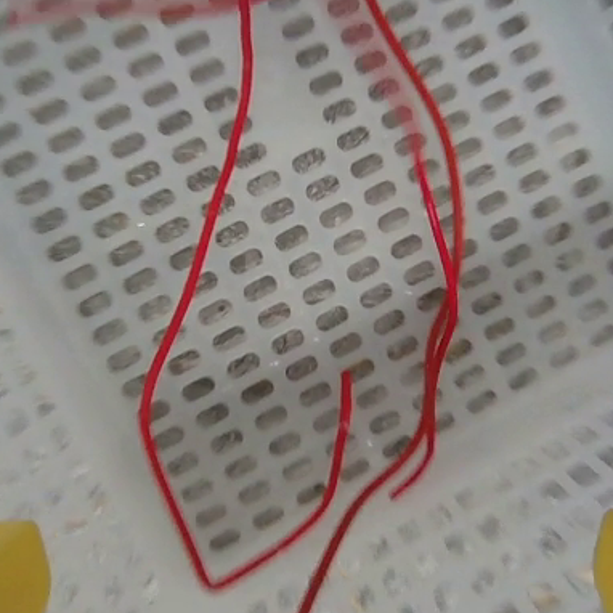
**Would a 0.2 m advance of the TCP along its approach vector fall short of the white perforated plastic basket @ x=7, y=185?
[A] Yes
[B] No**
[B]

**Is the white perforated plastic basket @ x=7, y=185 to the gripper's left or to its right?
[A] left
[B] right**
[A]

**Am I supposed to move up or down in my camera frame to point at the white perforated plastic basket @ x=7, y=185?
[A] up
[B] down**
[A]

